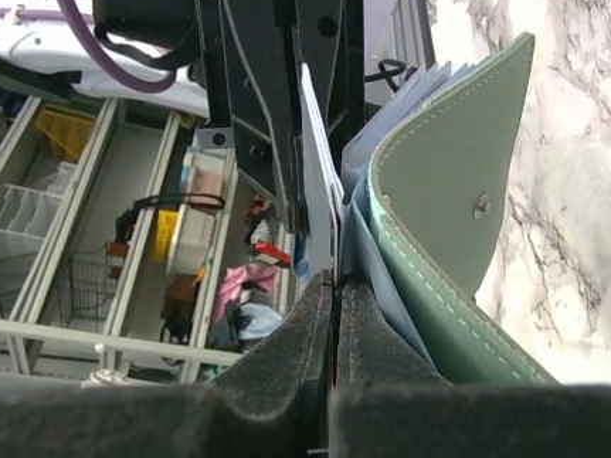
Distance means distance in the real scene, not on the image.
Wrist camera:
Operator: If I drew a straight line from the point at [81, 348] to the point at [604, 370], how long would it be?
Robot: 2.307 metres
Operator: Estimate the camera's range to the point at [145, 333].
Robot: 2.500 metres
Operator: Along the optical axis, what's the offset from the point at [472, 416] to the point at [81, 348]?
Robot: 2.262 metres
Operator: Identify the one closer to the camera: the point at [264, 38] or the point at [258, 172].
Robot: the point at [264, 38]
Operator: What's farther from the viewpoint: the point at [604, 370] or the point at [153, 365]?
Robot: the point at [153, 365]
